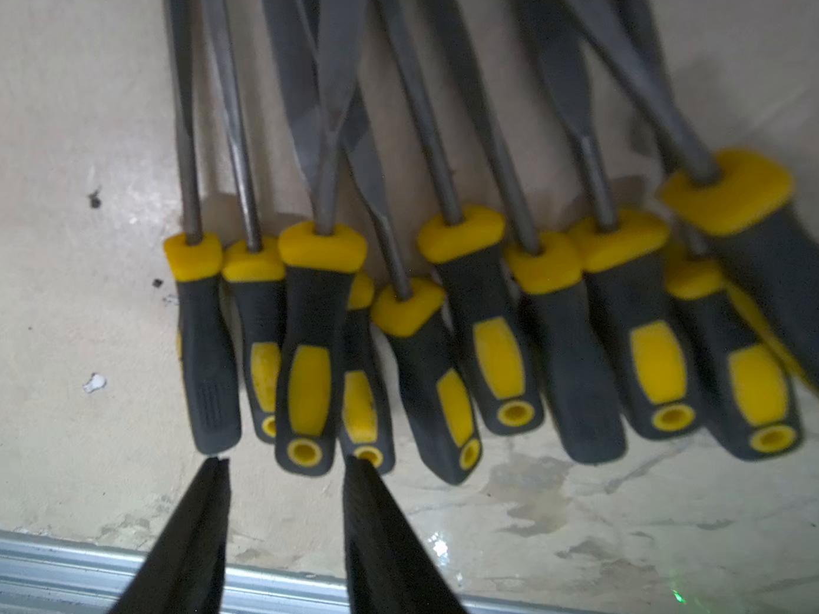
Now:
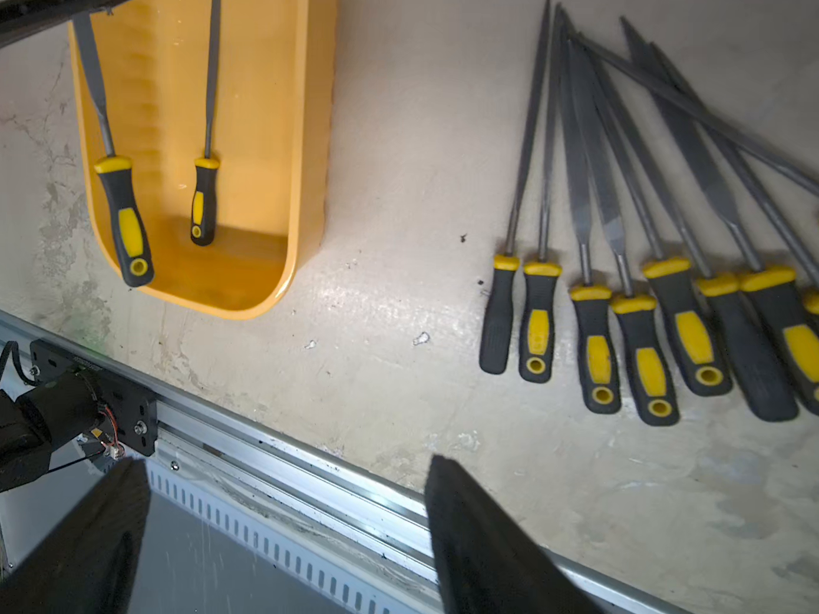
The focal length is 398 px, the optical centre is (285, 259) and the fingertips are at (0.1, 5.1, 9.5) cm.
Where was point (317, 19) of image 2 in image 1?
out of view
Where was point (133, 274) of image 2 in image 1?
out of view
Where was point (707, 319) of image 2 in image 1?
[517, 318]
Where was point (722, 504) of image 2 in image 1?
[513, 511]
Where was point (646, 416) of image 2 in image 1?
[444, 469]
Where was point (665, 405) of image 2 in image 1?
[473, 449]
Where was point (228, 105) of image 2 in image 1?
out of view
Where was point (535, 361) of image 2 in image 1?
[275, 424]
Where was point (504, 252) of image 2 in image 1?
[185, 236]
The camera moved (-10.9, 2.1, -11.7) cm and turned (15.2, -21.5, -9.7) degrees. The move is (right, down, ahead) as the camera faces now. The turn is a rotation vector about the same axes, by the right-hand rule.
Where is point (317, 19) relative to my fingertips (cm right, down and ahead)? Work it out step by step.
In image 1: out of view, so can't triangulate
Estimated depth ~ 19.2 cm
Right of the camera ~ 1.5 cm
Down from the camera ~ -10.9 cm
Offset = (right, down, depth) - fingertips = (1.5, -10.9, 19.2) - (0.1, 5.1, 9.5) = (1.4, -16.0, 9.7) cm
Would closing now pinch that exact spot? no
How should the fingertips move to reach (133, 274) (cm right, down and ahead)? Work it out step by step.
In image 1: out of view, so can't triangulate
Estimated depth ~ 21.1 cm
Right of the camera = (x - centre x) * depth / focal length = (133 - 285) * 21.1 / 398 = -8.1 cm
Down from the camera = (y - centre y) * depth / focal length = (274 - 259) * 21.1 / 398 = 0.8 cm
Offset = (right, down, depth) - fingertips = (-8.1, 0.8, 21.1) - (0.1, 5.1, 9.5) = (-8.2, -4.3, 11.6) cm
Would closing now pinch that exact spot? no
